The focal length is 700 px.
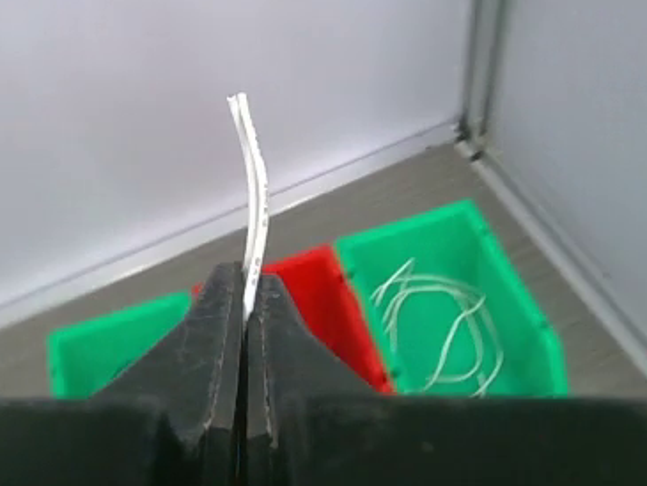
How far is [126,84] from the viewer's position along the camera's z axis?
1.772 ft

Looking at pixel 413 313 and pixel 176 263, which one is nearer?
pixel 413 313

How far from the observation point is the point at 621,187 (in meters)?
0.59

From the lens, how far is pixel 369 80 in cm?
65.8

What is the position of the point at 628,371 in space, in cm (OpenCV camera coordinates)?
(23.9, 10.1, 57.5)

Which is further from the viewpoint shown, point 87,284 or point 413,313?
point 87,284

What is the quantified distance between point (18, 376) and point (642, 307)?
0.55 meters

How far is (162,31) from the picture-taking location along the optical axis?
518 millimetres

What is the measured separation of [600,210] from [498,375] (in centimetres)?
17.7

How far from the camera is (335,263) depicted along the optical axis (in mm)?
556

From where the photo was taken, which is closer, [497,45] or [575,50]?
[575,50]

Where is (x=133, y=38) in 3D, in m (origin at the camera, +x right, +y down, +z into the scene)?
(-0.145, -0.156, 0.512)

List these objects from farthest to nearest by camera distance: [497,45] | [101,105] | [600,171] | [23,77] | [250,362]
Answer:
[497,45]
[600,171]
[101,105]
[23,77]
[250,362]

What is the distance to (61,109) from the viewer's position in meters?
0.53

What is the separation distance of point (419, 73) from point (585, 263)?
9.35 inches

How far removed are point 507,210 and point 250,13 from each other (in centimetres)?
30.4

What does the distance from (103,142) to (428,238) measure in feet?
0.94

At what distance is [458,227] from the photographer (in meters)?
0.58

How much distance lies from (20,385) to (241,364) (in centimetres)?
58.3

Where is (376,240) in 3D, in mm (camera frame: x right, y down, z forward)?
(42, -3, 568)

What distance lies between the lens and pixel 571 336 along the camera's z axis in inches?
23.39

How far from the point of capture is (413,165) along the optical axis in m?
0.71

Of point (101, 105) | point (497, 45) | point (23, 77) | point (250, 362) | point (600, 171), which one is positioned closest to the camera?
point (250, 362)
